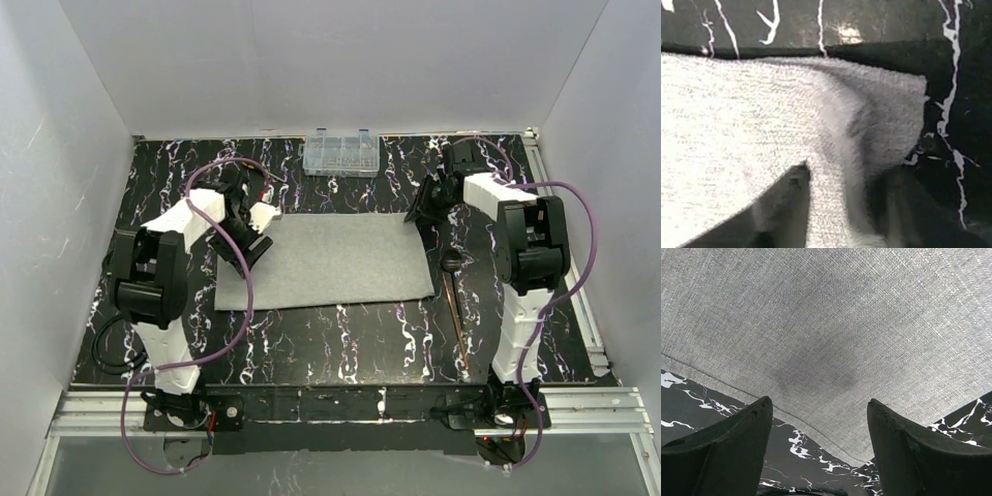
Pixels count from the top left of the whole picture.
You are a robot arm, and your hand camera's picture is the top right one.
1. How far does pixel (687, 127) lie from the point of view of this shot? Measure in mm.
It's about 192 mm away.
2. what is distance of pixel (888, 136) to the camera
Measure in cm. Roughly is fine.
About 14 cm.
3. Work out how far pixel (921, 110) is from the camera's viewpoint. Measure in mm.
I'd say 134 mm.
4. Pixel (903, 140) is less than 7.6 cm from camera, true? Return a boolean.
false
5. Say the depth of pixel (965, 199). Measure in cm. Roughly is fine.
Depth: 14 cm.
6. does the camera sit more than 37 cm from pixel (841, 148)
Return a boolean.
false
